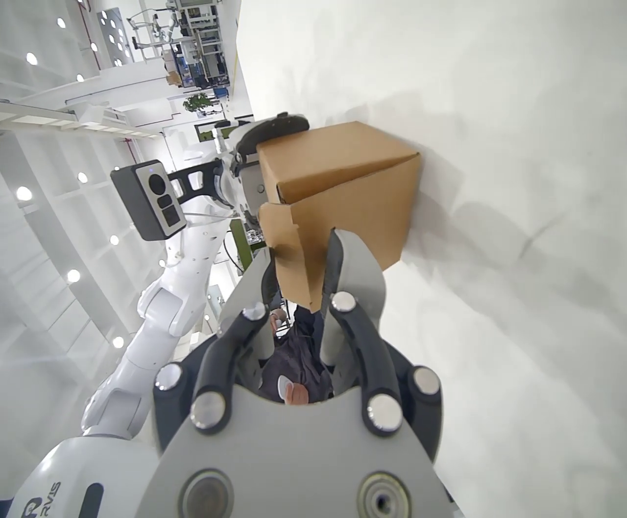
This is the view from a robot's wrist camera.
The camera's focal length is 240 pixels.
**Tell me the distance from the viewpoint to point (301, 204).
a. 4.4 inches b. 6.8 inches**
a. 4.4 inches

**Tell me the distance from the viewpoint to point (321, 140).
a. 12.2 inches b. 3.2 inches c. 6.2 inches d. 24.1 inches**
c. 6.2 inches

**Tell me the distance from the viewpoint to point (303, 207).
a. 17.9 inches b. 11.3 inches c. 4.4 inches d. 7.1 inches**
c. 4.4 inches

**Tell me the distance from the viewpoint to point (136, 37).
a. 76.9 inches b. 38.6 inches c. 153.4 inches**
c. 153.4 inches

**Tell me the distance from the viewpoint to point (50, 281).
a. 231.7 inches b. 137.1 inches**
b. 137.1 inches

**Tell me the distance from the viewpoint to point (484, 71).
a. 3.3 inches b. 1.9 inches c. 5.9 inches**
a. 3.3 inches

